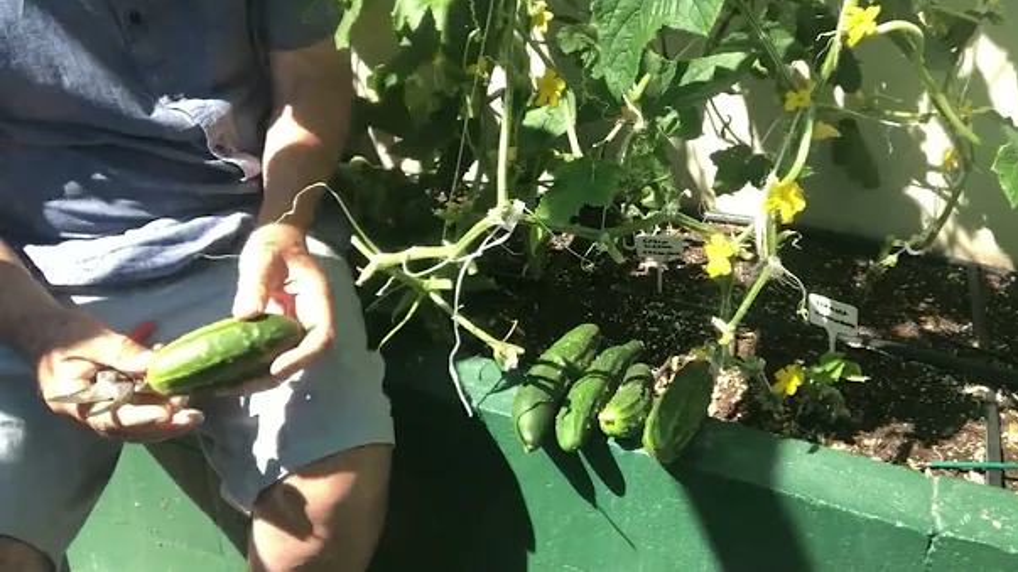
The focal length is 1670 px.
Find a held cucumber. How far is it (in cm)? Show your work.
Location: (222, 353)
Edge pixels: (146, 378), (303, 326)
Size in pixels = √((303 - 146)² + (378 - 326)²) = 165 px
Actual size ≈ 16.7 cm
Distance from the camera = focal length · actual size / size in pixels = 1670 · 16.7 / 165 = 169.0 cm
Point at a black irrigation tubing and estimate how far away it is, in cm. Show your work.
Location: (991, 392)
Edge pixels: (974, 267), (1000, 488)
Size in pixels = √((1000 - 974)² + (488 - 267)²) = 223 px
Actual size ≈ 26.4 cm
Distance from the camera = focal length · actual size / size in pixels = 1670 · 26.4 / 223 = 197.7 cm
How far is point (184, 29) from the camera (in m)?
1.853
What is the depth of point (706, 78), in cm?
185.4
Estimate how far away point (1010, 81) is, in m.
2.188
